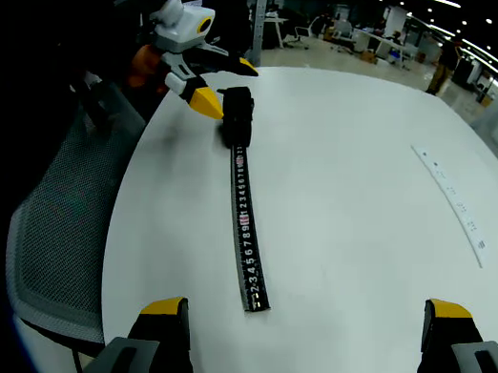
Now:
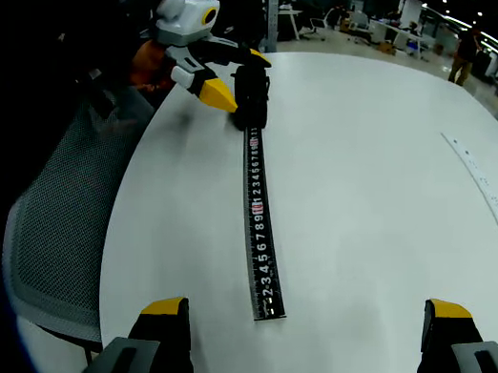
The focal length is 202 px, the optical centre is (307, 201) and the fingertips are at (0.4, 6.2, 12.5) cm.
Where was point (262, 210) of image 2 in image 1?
[248, 221]
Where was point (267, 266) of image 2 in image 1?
[254, 268]
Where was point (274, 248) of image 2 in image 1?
[259, 253]
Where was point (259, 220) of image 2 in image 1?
[246, 230]
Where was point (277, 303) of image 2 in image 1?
[263, 298]
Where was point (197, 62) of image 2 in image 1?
[189, 70]
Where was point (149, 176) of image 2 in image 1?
[144, 186]
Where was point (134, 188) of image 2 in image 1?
[130, 197]
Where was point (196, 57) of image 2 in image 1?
[189, 65]
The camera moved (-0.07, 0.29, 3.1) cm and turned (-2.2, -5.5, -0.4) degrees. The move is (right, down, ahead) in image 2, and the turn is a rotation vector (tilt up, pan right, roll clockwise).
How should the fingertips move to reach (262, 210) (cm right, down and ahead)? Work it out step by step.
Same point in image 1: (248, 221)
Lens distortion: small
Without the rotation = (248, 221) rotated by (2.2, 5.5, 0.4) degrees = (269, 212)
Parallax in x = 269 - 262 = 7 px, too small to triangulate
Depth by eye ≈ 18.9 cm
Right of the camera = (x - centre x) · depth / focal length = (262 - 307) · 18.9 / 202 = -4.2 cm
Down from the camera = (y - centre y) · depth / focal length = (210 - 201) · 18.9 / 202 = 0.8 cm
From the fingertips = (right, down, depth) - fingertips = (-4.2, 0.8, 18.9) - (0.4, 6.2, 12.5) = (-4.6, -5.4, 6.4) cm
Between the fingers? no
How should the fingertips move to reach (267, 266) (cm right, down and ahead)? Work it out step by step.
Same point in image 1: (254, 268)
Lens distortion: small
Without the rotation = (254, 268) rotated by (2.2, 5.5, 0.4) degrees = (274, 258)
Parallax in y = 258 - 266 = -8 px, too small to triangulate
Depth by eye ≈ 16.2 cm
Right of the camera ≈ -3.4 cm
Down from the camera ≈ 5.5 cm
From the fingertips = (right, down, depth) - fingertips = (-3.4, 5.5, 16.2) - (0.4, 6.2, 12.5) = (-3.8, -0.7, 3.7) cm
Between the fingers? no
